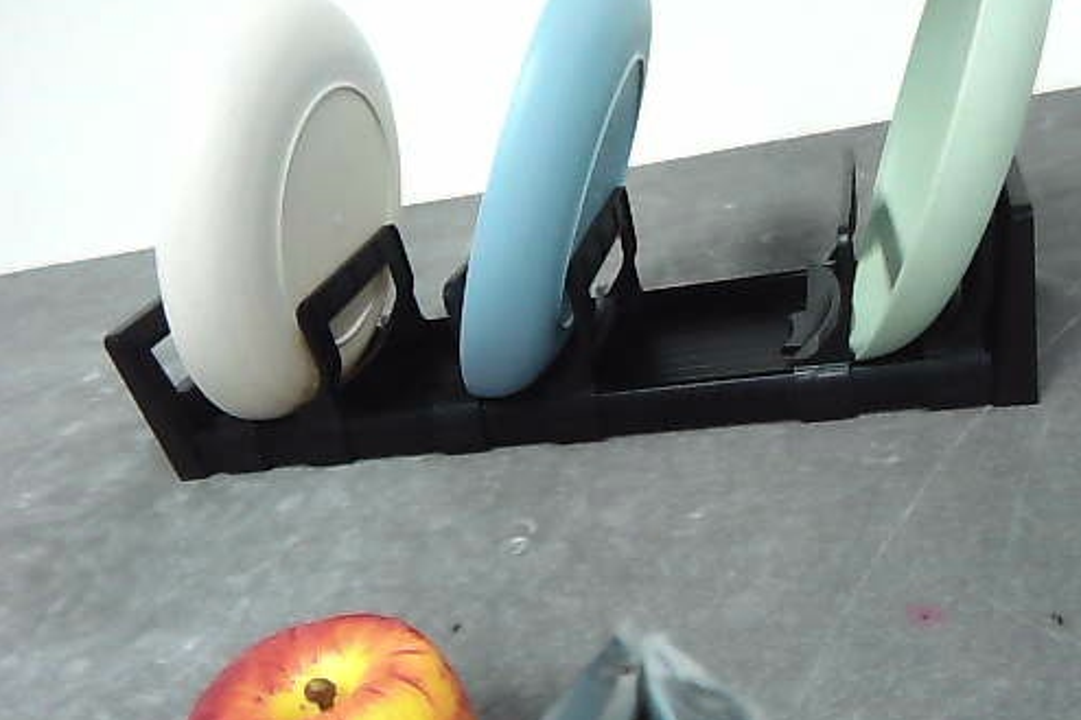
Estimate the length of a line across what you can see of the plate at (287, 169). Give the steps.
True size ≈ 17.0 cm
Edge pixels: (190, 372), (355, 27)
Size in pixels = √((355 - 190)² + (372 - 27)²) = 382 px
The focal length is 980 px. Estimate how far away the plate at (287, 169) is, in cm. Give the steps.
Distance = focal length · true size / size in pixels = 980 · 17.0 / 382 = 43.6 cm
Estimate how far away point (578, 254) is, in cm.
39.9
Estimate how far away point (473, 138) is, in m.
0.789
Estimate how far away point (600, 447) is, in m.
0.429
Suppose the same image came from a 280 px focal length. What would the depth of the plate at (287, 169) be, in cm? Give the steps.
Distance = focal length · true size / size in pixels = 280 · 17.0 / 382 = 12.5 cm
